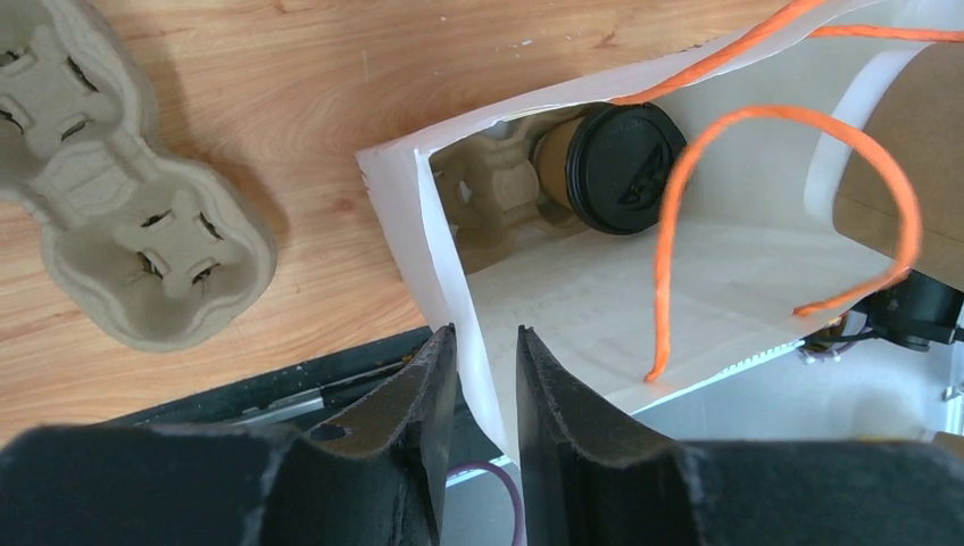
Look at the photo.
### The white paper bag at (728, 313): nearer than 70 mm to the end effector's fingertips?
no

